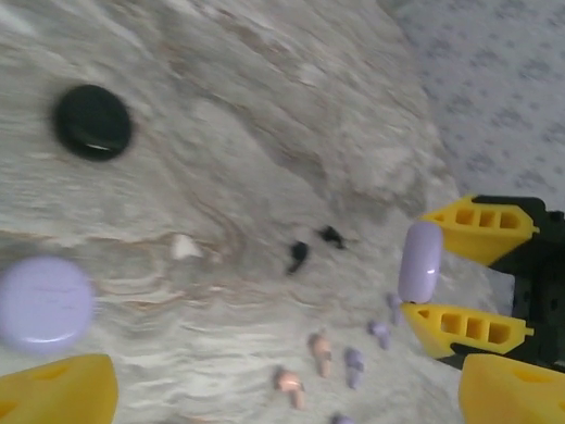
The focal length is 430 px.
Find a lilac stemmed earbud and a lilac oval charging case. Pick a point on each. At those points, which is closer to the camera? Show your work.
Lilac stemmed earbud: pixel (378, 328), depth ≈ 44.0 cm
Lilac oval charging case: pixel (40, 303), depth ≈ 20.6 cm
Depths: 20.6 < 44.0
Closer to the camera: lilac oval charging case
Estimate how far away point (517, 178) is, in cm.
75.0
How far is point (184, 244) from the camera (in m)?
0.301
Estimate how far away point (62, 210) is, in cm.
24.7
